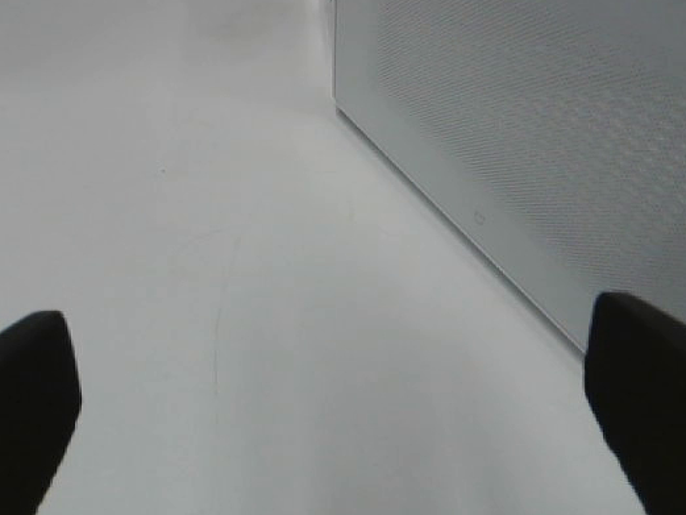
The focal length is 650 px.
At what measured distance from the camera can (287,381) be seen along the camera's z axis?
396mm

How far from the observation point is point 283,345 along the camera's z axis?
1.346ft

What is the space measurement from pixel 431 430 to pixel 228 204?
0.216 m

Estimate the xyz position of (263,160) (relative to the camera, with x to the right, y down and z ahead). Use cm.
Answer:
(-6.2, -7.7, 50.7)

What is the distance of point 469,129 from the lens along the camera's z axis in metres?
0.398

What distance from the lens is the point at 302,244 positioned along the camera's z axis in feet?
1.503

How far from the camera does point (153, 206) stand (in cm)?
47.7

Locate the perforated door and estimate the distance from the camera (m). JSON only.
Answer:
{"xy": [547, 127], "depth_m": 0.342}

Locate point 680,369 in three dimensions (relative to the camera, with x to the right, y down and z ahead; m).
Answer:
(0.049, 0.016, 0.097)

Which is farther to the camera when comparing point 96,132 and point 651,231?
point 96,132

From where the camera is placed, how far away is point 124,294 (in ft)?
1.413

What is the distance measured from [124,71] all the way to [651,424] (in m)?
0.559

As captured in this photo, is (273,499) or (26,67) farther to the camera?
(26,67)

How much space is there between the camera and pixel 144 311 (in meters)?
0.423

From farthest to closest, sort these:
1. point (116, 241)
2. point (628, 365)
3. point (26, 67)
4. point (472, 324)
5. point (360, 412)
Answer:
1. point (26, 67)
2. point (116, 241)
3. point (472, 324)
4. point (360, 412)
5. point (628, 365)

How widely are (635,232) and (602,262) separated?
0.110ft

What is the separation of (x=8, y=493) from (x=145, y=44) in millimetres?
564

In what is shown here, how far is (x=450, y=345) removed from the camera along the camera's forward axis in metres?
0.412
